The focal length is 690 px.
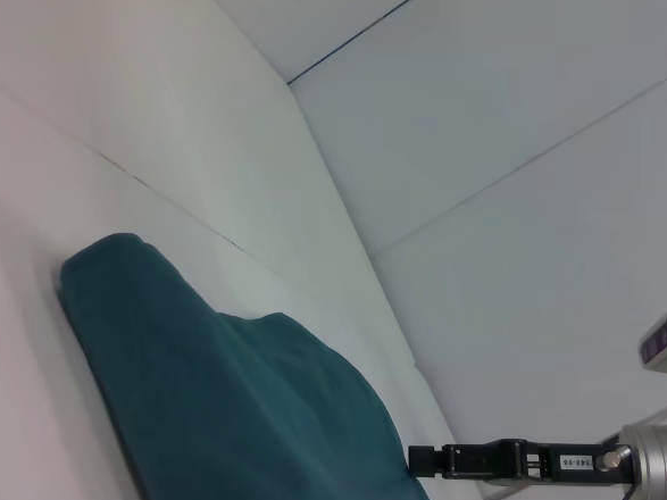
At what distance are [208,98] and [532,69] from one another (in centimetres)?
54.3

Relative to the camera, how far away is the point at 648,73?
959mm

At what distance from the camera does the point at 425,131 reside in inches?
42.29

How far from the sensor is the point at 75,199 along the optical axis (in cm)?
37.4

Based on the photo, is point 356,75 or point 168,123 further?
point 356,75

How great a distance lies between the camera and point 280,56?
114.6 cm

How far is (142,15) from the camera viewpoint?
0.664 metres

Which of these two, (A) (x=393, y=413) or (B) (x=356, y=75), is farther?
(B) (x=356, y=75)

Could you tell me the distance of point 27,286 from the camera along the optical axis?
29.8cm

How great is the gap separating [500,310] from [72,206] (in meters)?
0.671

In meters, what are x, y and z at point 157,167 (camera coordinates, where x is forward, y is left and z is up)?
(0.498, 0.126, 0.059)

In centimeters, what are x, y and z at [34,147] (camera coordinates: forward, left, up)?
(36.5, 15.7, 5.4)

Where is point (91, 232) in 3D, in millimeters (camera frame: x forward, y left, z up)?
(370, 129, 9)

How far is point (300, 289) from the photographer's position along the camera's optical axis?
647 mm

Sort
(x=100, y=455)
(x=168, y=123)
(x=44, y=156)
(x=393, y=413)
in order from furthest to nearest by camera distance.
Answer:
(x=393, y=413)
(x=168, y=123)
(x=44, y=156)
(x=100, y=455)

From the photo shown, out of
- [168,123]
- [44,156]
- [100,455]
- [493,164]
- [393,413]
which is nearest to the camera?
[100,455]

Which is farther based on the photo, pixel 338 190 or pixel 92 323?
pixel 338 190

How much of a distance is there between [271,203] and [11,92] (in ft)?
1.187

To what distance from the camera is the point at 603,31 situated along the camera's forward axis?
101.3 centimetres

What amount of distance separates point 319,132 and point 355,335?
0.512m

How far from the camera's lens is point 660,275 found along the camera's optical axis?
0.849 meters

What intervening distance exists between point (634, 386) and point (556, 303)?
135 mm

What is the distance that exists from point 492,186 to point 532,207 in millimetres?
67
